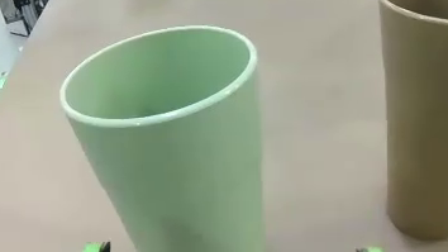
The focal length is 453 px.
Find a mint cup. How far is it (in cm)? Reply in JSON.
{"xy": [171, 169], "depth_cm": 17.5}
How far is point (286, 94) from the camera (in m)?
0.467
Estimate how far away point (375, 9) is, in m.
0.613
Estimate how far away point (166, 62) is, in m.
0.239
